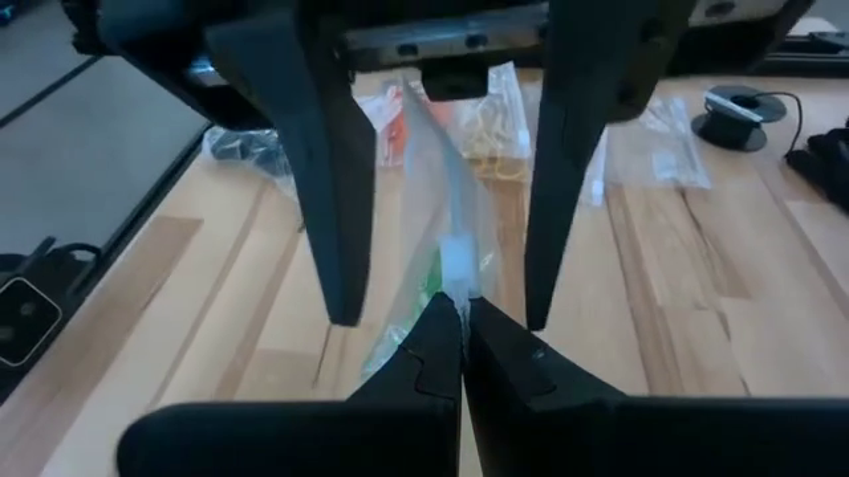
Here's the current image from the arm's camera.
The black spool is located 43.5 centimeters from the end effector's fingertips.
